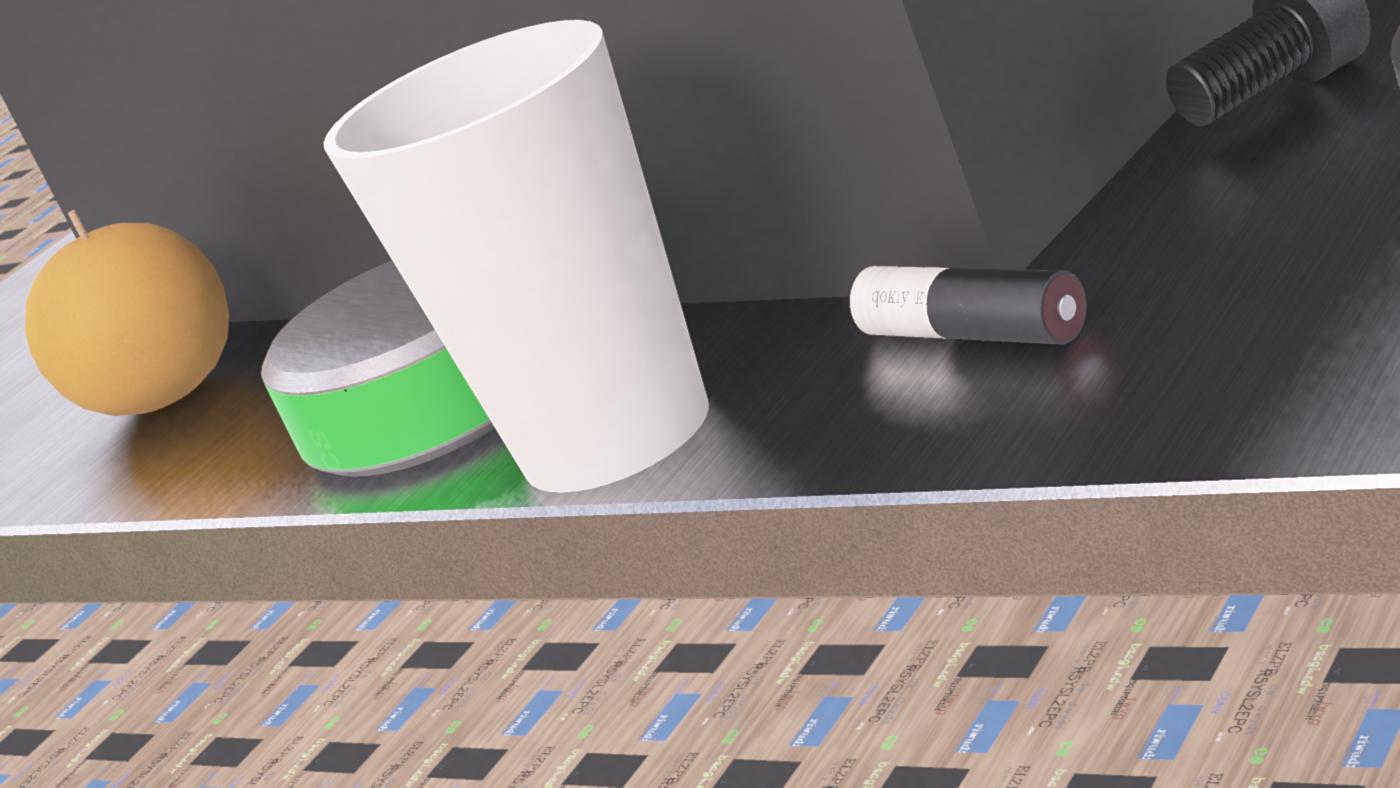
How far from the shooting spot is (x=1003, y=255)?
0.641 meters

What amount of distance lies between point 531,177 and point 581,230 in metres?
0.020

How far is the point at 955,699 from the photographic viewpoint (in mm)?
1897

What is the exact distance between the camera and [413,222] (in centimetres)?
59.1

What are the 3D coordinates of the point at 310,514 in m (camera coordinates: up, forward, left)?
(-0.034, 0.681, 0.110)

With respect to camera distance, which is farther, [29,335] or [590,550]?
[29,335]

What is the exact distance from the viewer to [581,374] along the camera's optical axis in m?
0.609

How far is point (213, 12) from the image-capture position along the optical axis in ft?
2.531

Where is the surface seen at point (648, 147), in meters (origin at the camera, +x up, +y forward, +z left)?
(0.071, 0.690, 0.015)

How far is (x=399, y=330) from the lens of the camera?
682mm

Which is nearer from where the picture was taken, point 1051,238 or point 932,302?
point 932,302

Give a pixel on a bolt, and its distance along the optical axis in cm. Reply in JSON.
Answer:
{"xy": [1268, 54], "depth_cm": 67.1}

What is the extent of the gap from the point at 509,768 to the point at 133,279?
1.330m

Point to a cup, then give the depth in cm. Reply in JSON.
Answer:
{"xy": [533, 248], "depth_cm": 59.1}

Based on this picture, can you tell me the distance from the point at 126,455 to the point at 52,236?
358.0cm

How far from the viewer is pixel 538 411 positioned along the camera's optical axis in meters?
0.616

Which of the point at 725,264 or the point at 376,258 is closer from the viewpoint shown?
the point at 725,264

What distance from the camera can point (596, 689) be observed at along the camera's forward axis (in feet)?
6.954

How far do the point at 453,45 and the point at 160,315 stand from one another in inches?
5.57
